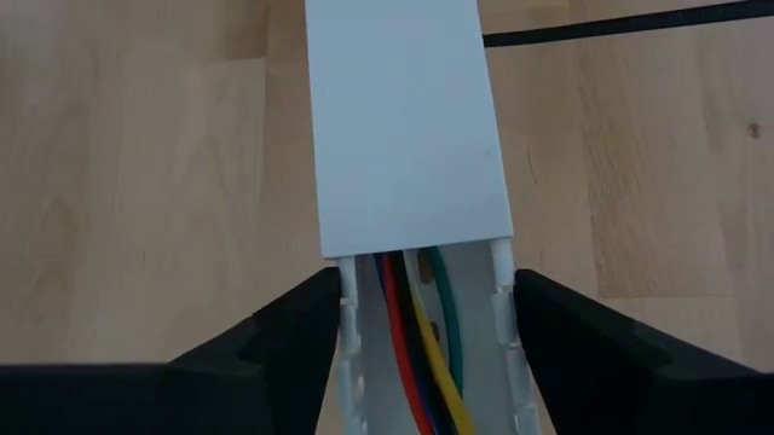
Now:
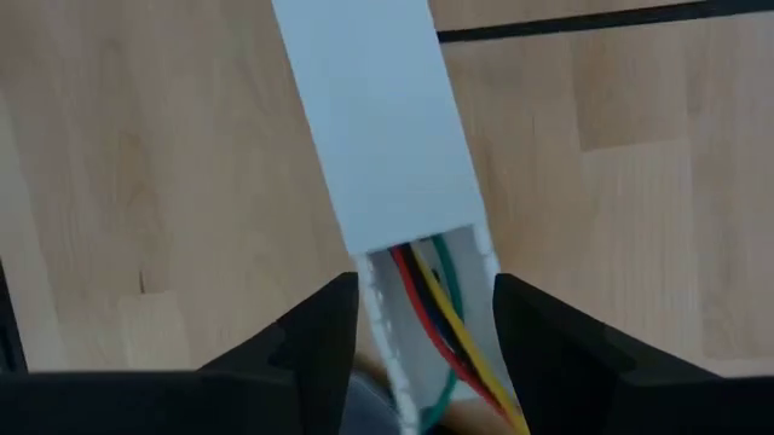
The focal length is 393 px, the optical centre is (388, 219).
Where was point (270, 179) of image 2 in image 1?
[208, 279]
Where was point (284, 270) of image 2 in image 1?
hidden
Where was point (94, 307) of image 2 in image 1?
out of view
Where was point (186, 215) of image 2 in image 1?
[92, 310]
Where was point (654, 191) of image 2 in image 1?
hidden
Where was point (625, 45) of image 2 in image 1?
[641, 183]
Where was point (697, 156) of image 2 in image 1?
[734, 323]
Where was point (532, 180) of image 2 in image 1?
hidden
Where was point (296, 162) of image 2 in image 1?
[245, 263]
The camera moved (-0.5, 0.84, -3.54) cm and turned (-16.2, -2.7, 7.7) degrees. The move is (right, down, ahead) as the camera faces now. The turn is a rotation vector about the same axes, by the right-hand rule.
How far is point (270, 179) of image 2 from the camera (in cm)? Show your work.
In image 1: (208, 279)
Lens distortion: small
Corrected for the turn = (208, 279) rotated by (16.2, 2.7, -7.7) degrees = (234, 189)
Shift in x = 234 - 270 = -36 px
Pixels from centre = 234 - 388 = -154 px
Depth = (focal length * move right - pixels from centre * move ahead) / shift = (393 * (-0.5) - (-154) * (-3.54)) / (-36) = (-196.5 - 545.16) / (-36) = -741.66 / (-36) = 20.6 cm
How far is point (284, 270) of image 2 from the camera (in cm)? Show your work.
In image 1: hidden, so can't triangulate
Estimated depth: about 20.6 cm
